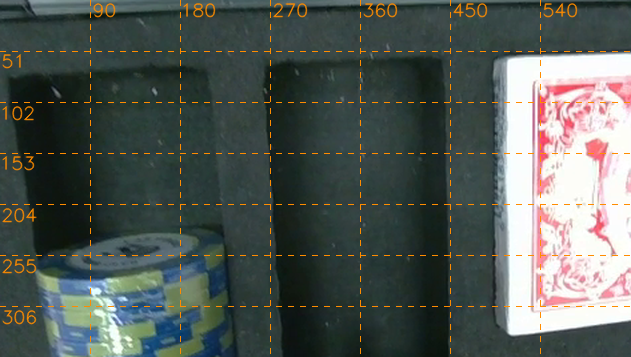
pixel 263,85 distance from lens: 127 mm
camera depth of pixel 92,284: 115 mm
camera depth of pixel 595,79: 126 mm
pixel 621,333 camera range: 142 mm
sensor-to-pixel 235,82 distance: 127 mm
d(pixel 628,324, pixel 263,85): 111 mm
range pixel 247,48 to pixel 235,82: 7 mm
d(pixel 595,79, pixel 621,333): 67 mm
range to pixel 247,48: 126 mm
